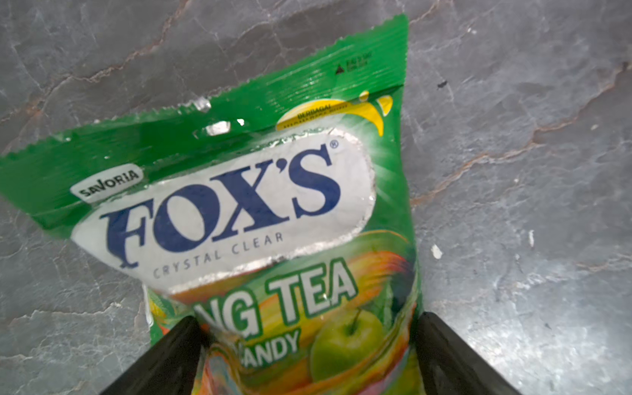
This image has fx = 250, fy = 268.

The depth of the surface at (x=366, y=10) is 96 millimetres.
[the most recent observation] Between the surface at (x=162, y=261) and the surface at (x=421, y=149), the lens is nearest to the surface at (x=162, y=261).
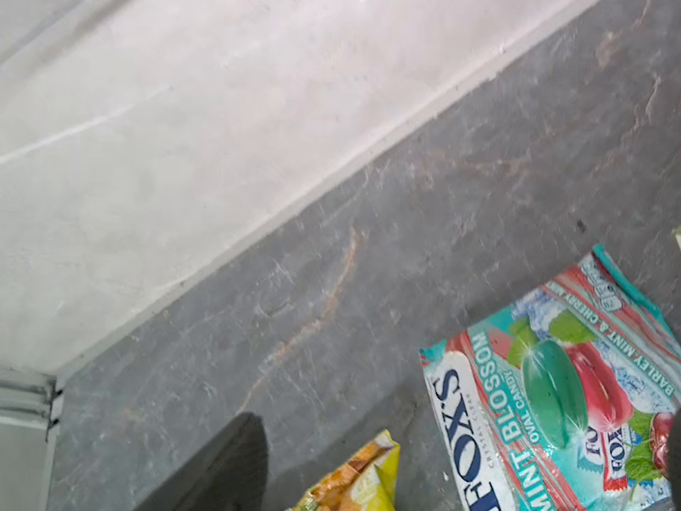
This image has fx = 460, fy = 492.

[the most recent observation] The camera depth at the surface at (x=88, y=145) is 427 millimetres.
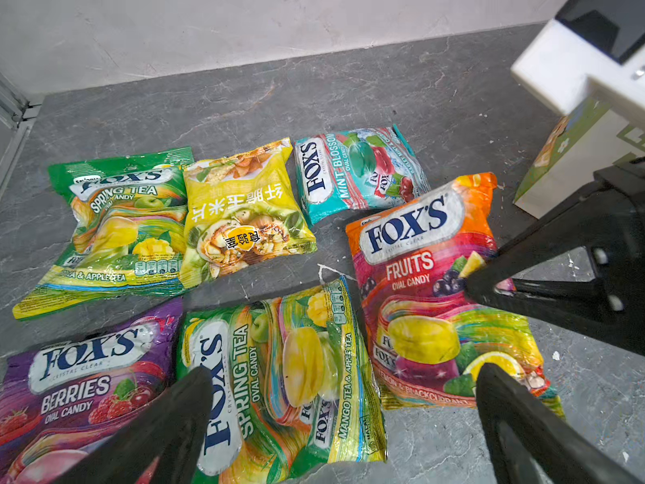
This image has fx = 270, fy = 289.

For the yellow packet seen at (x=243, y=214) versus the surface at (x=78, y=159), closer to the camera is the yellow packet seen at (x=243, y=214).
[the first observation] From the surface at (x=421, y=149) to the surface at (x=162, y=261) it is 97 millimetres.
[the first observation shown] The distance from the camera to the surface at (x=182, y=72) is 108 millimetres.
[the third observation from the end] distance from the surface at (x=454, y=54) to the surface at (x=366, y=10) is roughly 37 millimetres
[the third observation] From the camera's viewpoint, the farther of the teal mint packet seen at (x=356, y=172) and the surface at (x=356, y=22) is the surface at (x=356, y=22).
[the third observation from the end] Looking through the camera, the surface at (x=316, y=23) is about 99 millimetres away.
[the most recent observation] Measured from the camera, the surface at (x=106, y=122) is 407 millimetres away.
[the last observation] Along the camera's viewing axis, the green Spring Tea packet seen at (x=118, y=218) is 271 millimetres out.
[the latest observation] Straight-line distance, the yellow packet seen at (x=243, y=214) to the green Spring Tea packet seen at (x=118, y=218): 118 millimetres.
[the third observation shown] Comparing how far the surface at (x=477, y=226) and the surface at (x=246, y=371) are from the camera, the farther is the surface at (x=246, y=371).
